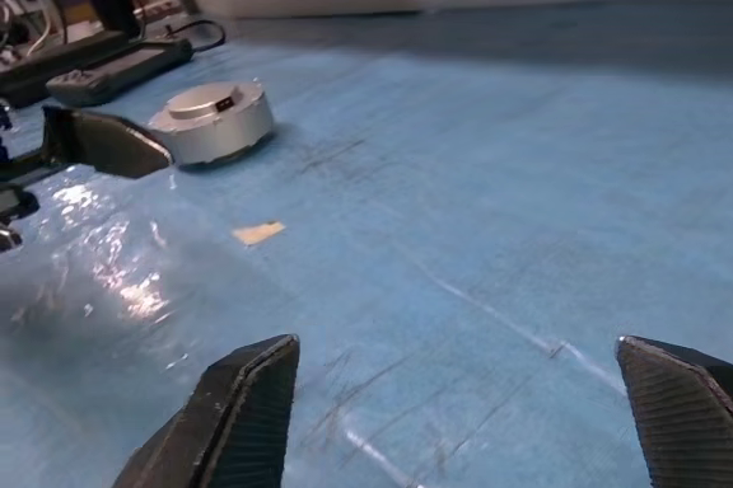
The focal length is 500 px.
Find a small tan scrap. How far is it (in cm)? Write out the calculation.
Location: (258, 231)
Endpoints: (236, 238), (282, 229)
Apparent size = √((282 - 236)² + (238 - 229)²) = 47 px
Actual size ≈ 2.8 cm
Depth = focal length × actual size / apparent size = 500 × 2.8 / 47 = 29.8 cm
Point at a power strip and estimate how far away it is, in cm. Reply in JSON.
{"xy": [115, 75], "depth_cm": 68.1}
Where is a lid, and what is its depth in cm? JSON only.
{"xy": [202, 104], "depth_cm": 36.8}
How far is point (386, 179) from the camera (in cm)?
30.7
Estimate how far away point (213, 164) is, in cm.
39.1
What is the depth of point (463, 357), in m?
0.181
